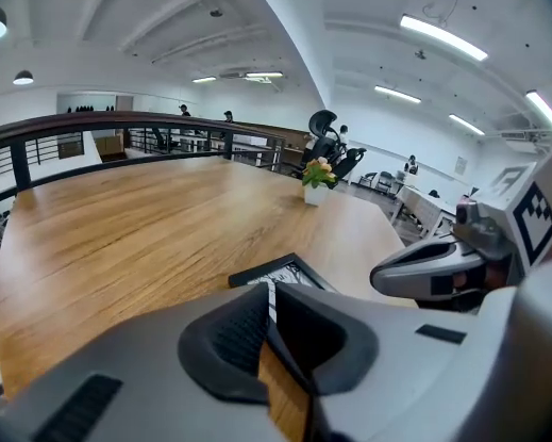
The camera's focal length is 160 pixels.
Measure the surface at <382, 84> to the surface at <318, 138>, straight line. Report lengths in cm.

Just about 478.4 cm.

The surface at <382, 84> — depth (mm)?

It's about 3045 mm away.

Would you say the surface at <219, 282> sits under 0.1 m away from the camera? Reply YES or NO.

NO.

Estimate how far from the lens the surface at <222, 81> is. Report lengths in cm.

Estimated at 427.8 cm.

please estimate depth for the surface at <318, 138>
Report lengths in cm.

The depth is 79.3 cm.

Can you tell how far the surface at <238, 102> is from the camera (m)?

4.551 m from the camera.

